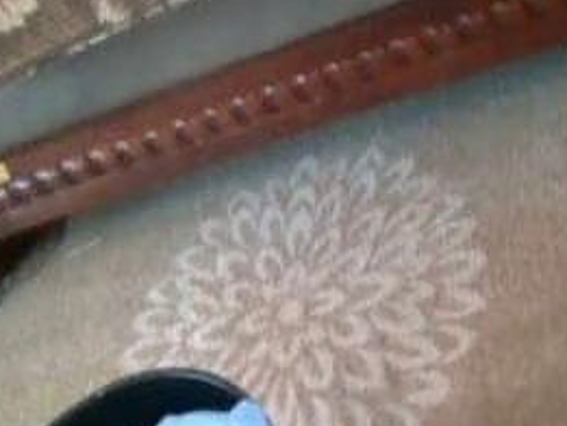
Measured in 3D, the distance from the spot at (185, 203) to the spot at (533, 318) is 0.540 m.
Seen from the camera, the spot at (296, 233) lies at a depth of 0.907 m.
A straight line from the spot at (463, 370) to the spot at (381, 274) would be 0.155 m long.
